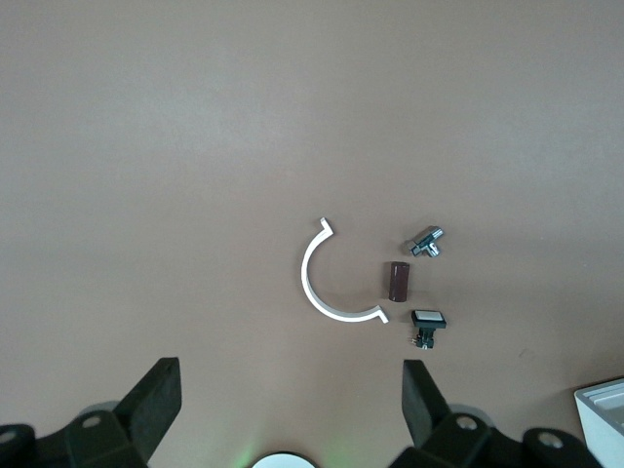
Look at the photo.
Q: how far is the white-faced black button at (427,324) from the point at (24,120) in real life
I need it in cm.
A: Just about 73.2 centimeters.
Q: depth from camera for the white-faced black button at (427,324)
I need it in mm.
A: About 610 millimeters.
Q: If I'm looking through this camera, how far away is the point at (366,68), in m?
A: Approximately 0.572 meters.
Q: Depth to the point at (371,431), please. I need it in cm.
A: Roughly 68.1 centimeters.
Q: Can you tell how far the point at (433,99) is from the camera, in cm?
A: Somewhere near 57.6 centimeters.
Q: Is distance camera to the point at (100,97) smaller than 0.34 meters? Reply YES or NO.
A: NO
